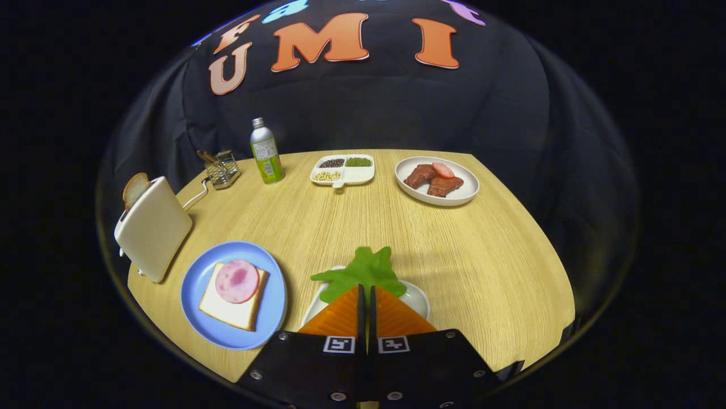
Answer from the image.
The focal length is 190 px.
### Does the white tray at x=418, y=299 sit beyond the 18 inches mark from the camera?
no

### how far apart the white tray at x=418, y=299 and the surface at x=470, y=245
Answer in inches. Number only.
5.8

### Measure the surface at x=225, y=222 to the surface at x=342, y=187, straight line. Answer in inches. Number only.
11.6

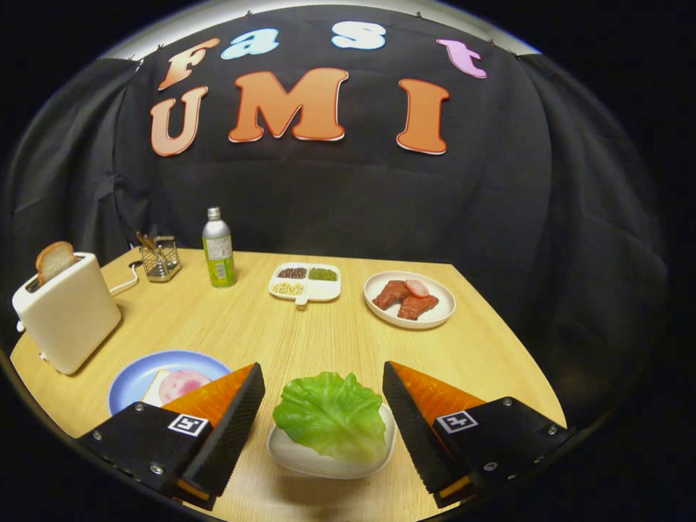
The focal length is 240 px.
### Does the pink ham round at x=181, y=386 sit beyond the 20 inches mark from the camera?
no

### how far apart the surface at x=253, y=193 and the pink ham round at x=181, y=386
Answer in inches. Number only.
26.0

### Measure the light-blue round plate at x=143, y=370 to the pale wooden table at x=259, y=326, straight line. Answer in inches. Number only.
8.9

